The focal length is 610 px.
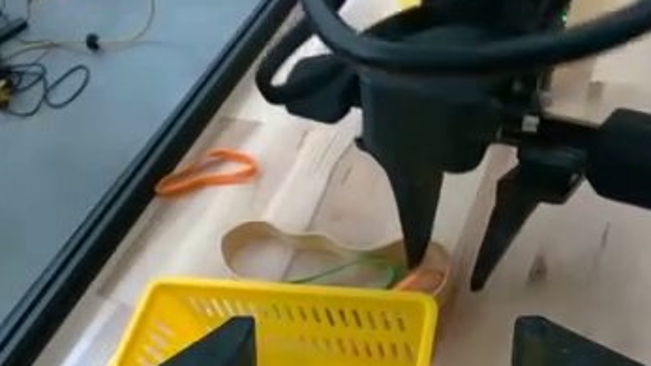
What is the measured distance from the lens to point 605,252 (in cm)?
31.7

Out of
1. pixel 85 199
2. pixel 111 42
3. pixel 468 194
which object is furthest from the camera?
pixel 111 42

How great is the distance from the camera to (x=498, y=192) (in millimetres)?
277

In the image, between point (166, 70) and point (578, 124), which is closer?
point (578, 124)

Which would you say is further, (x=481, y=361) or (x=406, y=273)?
(x=406, y=273)

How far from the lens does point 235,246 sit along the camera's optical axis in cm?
39.6

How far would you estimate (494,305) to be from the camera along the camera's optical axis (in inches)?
12.40

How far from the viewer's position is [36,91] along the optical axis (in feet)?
8.200

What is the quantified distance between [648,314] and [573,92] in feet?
0.551

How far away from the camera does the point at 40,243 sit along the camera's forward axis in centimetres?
186.2

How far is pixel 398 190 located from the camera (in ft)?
0.991

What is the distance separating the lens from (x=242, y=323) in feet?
0.334

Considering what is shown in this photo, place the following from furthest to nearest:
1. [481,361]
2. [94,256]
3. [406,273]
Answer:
[94,256] → [406,273] → [481,361]

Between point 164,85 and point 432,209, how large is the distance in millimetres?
2066

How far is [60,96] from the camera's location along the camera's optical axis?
7.888ft

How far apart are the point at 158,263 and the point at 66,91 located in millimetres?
2252

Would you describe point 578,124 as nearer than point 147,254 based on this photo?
Yes

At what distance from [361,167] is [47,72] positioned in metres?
2.505

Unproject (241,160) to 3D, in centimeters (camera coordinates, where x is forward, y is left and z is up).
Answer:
(45.2, 6.2, 1.6)

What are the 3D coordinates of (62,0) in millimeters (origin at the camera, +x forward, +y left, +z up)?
(3015, 1269, 873)

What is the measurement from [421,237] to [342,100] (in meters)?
0.081

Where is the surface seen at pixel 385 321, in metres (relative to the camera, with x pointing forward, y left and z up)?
(0.280, -0.028, -0.065)

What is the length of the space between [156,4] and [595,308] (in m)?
2.675
